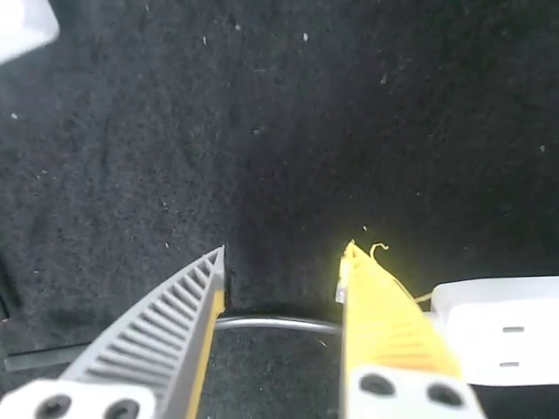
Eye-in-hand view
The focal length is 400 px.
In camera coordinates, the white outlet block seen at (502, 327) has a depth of 116 millimetres.
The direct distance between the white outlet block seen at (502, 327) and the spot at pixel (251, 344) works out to 80 millimetres.
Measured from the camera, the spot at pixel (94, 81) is 125 millimetres away.
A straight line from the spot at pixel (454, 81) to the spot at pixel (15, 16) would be 129 millimetres long.
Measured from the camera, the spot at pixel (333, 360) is 143 millimetres away.
